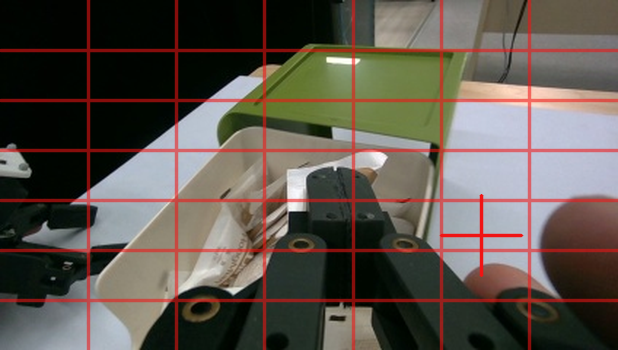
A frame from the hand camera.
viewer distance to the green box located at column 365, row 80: 22.7 centimetres
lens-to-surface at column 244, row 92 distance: 51.4 centimetres
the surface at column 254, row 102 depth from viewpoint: 21.8 centimetres
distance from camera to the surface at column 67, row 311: 26.3 centimetres
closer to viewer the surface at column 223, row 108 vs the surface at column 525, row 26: The surface at column 223, row 108
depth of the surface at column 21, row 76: 59.2 centimetres
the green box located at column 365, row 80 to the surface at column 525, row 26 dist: 143.4 centimetres
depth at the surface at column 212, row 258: 19.6 centimetres
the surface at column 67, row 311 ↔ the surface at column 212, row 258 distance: 16.8 centimetres
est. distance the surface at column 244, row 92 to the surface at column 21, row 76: 44.5 centimetres
